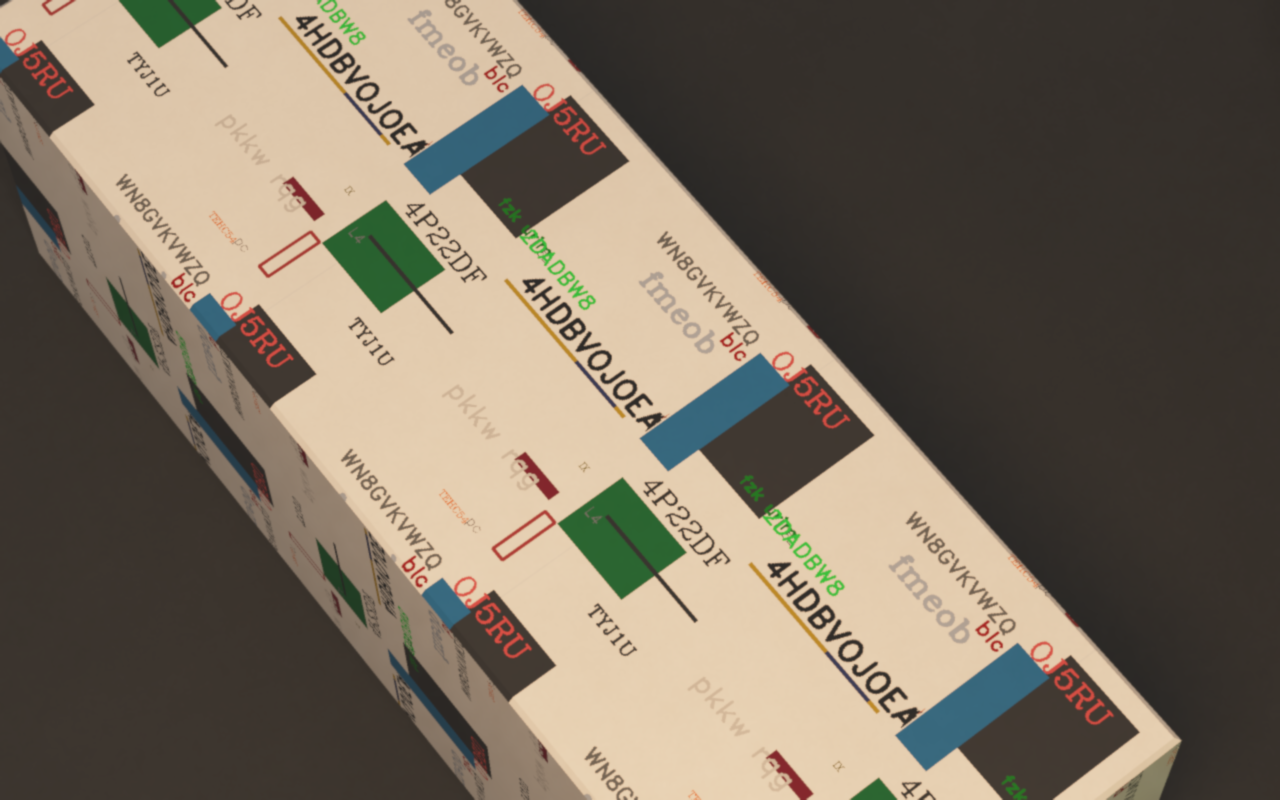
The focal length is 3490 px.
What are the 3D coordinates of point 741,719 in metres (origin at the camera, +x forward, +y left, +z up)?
(0.486, -0.014, -0.044)

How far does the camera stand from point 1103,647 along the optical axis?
1.867 feet

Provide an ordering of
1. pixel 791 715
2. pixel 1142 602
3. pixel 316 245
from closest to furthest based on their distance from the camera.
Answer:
pixel 791 715
pixel 316 245
pixel 1142 602

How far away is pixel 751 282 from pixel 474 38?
2.34 inches

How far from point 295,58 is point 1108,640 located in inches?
6.39

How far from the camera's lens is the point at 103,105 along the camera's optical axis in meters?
0.529

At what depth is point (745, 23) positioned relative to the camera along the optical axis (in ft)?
2.038

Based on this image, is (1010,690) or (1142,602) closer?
(1010,690)

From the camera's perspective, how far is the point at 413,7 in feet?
1.760

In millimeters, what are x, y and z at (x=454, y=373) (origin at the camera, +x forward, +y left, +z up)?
(509, 27, 4)

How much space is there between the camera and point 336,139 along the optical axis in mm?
526

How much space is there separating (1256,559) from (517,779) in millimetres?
137

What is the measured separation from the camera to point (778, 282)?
599mm

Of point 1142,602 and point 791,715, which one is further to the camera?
point 1142,602

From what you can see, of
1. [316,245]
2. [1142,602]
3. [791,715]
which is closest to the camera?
[791,715]

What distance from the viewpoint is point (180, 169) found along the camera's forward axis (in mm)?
524

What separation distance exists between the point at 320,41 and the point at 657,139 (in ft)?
0.307

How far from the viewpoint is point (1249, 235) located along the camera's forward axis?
0.602 metres

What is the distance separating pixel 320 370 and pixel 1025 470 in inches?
5.28

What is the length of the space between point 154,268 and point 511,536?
7.0 centimetres

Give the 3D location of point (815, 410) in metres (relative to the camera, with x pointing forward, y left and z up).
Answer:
(0.506, -0.025, -0.002)

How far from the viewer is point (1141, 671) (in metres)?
0.567
